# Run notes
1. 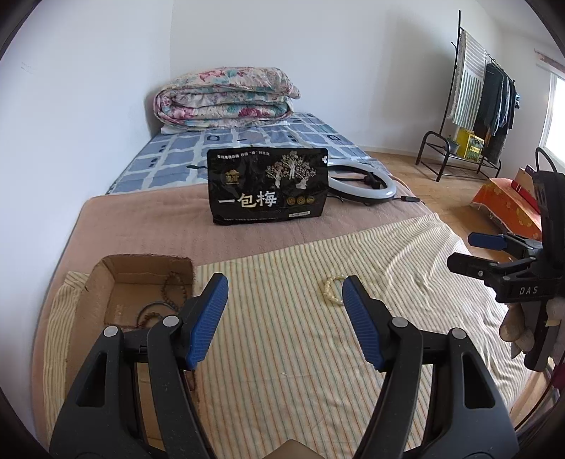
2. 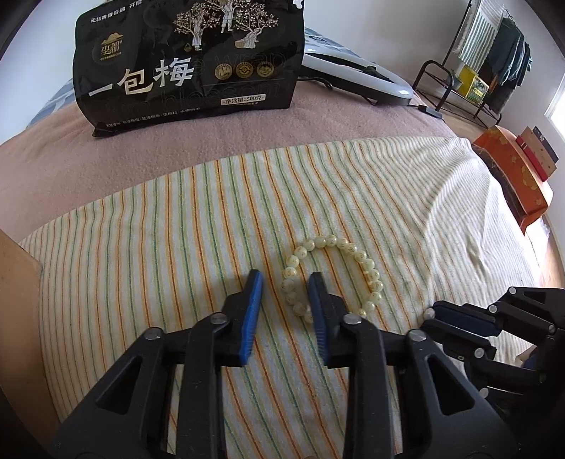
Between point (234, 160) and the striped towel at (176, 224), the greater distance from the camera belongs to point (234, 160).
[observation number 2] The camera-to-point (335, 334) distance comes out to 0.073 metres.
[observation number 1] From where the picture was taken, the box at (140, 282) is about 0.291 metres away.
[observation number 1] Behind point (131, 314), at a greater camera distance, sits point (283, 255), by 0.131 metres.
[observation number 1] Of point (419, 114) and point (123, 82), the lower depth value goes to point (123, 82).
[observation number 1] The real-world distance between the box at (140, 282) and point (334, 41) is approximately 1.799 metres.
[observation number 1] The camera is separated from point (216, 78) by 0.823 metres.
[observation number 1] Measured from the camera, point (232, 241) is 0.403 metres away.
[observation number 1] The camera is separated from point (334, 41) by 1.139 metres.
